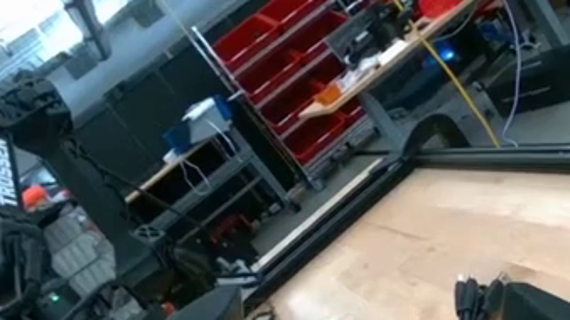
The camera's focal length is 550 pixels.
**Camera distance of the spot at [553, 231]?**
Around 16.7 in.

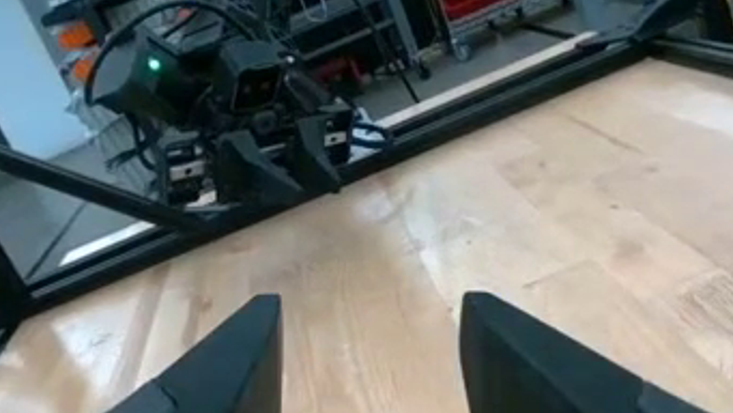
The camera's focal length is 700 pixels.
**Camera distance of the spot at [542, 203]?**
Around 20.8 in.

